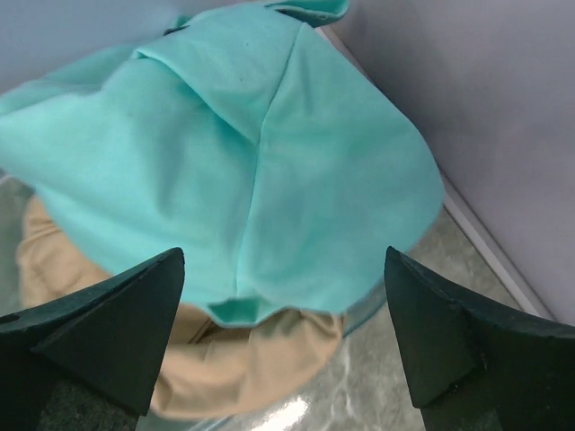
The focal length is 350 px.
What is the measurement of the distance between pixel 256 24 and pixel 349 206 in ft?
0.357

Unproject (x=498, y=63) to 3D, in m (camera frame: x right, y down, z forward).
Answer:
(0.109, -0.080, 0.187)

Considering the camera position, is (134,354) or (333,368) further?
(333,368)

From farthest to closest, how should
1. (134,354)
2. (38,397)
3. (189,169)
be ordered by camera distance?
1. (189,169)
2. (134,354)
3. (38,397)

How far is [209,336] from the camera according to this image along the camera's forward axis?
0.279 meters

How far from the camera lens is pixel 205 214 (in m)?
0.188

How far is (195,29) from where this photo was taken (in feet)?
0.584

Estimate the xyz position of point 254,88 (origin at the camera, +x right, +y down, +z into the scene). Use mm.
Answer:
(-20, -63, 178)

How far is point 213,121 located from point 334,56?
2.85 inches

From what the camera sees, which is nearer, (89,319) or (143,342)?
(89,319)

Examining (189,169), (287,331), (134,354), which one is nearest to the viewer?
(134,354)

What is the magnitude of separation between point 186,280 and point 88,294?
115 millimetres

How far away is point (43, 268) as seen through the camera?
0.960 feet

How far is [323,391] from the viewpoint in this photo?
323mm

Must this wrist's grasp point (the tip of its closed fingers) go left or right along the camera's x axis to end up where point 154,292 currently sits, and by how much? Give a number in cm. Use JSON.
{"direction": "left", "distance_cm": 4.2}

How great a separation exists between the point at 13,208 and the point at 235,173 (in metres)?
0.292

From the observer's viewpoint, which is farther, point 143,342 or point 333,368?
point 333,368

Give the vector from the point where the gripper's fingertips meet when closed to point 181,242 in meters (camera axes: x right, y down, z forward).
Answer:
(-0.056, -0.003, 0.042)

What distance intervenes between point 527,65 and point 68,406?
22.2cm

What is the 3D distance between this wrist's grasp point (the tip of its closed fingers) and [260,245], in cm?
4.9

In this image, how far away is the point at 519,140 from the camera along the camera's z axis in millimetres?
212

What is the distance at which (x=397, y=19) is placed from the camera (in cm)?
24.1

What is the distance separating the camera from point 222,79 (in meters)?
0.173

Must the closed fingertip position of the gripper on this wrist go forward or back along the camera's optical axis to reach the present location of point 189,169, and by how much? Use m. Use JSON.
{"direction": "forward", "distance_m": 0.033}

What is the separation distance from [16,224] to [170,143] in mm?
279

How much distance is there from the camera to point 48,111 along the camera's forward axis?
0.530 feet

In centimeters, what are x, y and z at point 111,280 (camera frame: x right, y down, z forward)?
(-5.5, 2.0, 10.5)
